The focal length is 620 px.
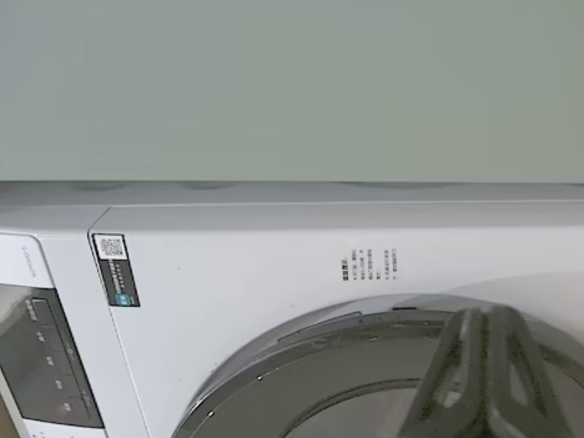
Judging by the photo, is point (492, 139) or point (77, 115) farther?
point (77, 115)

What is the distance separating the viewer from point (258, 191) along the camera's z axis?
560 mm

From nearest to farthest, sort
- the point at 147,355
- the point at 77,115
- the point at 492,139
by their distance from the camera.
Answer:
1. the point at 492,139
2. the point at 77,115
3. the point at 147,355

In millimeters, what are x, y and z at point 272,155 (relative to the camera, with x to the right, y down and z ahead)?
(-13, -51, 532)

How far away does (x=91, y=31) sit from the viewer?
51.7 centimetres

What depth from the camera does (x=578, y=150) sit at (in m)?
0.49

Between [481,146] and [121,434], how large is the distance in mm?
452

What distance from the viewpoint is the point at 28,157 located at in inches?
22.19

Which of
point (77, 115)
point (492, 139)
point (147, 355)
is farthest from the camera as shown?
point (147, 355)

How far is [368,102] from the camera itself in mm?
503

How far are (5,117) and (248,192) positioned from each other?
0.600ft

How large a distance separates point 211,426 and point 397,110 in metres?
0.33

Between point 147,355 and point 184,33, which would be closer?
point 184,33

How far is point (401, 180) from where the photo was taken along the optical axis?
523 mm

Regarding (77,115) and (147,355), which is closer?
(77,115)

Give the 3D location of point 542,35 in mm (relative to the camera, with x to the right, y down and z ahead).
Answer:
(191, -146, 460)

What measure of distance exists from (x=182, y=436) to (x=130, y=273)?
0.15m

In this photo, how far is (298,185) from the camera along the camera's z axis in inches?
21.94

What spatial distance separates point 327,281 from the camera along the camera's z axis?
1.817ft

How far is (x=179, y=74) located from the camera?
51.8cm

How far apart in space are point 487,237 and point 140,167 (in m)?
0.29

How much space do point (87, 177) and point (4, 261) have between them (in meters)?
0.11

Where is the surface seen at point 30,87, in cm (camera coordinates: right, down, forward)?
(-18.6, -9.5, 54.0)
